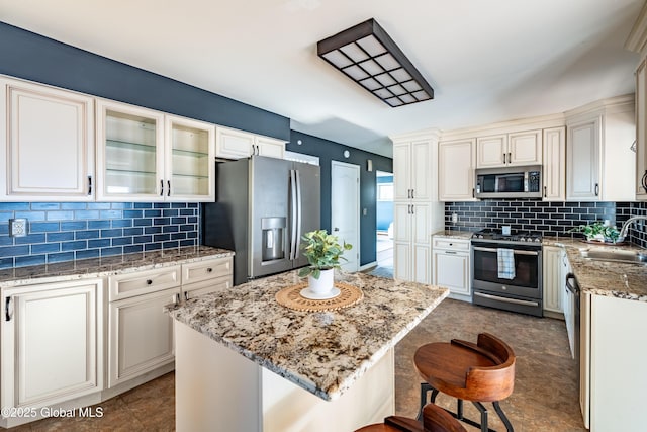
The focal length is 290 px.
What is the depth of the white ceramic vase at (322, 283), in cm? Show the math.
Endpoints: (321, 269), (321, 295)
Real size ≈ 12.6 cm
Apparent size = 295 − 269 = 26 px
Depth = focal length × real size ÷ apparent size = 290 × 12.6 ÷ 26 = 140.5 cm
